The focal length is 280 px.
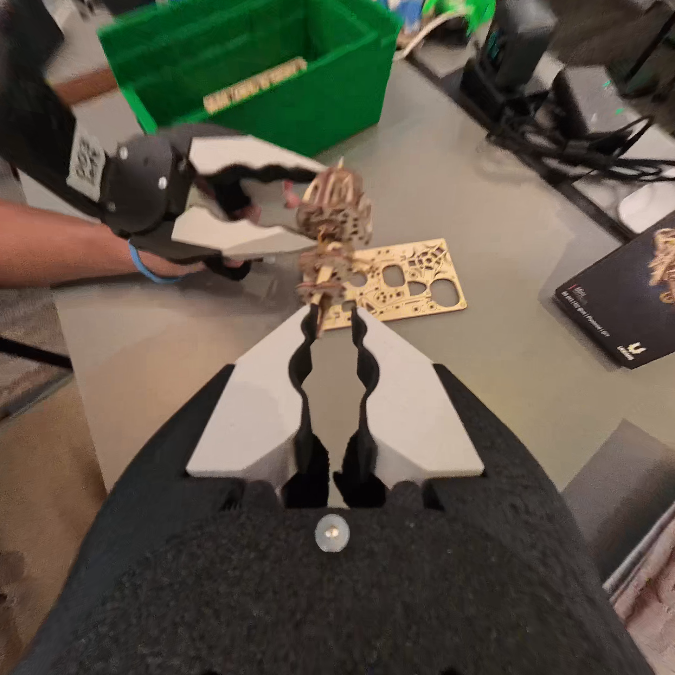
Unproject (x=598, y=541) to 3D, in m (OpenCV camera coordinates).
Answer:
(0.207, 0.162, 0.225)

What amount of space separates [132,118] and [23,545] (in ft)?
1.823

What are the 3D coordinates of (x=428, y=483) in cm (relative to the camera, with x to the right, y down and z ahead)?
(2.0, 3.2, 6.2)

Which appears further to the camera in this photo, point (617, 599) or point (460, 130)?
point (460, 130)

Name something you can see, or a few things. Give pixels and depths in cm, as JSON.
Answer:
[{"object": "green bin", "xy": [255, 65], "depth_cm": 42.7}, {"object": "black box", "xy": [628, 303], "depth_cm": 24.8}, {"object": "cut-out parts sheet", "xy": [398, 281], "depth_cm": 31.5}]

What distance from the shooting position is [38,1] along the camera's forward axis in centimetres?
43.3

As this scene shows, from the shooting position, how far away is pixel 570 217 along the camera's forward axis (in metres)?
0.333

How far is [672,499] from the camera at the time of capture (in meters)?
0.232

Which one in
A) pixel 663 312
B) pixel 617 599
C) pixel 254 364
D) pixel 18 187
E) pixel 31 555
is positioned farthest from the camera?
pixel 18 187

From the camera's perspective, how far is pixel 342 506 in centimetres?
24.3

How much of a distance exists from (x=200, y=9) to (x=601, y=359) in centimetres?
61.2

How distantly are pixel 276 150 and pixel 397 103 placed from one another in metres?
0.335

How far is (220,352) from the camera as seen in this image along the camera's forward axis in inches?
11.67

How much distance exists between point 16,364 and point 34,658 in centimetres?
146.3

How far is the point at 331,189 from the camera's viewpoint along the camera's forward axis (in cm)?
17.3

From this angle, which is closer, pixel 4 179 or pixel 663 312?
pixel 663 312

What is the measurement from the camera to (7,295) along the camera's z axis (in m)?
1.119

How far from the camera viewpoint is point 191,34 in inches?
14.30
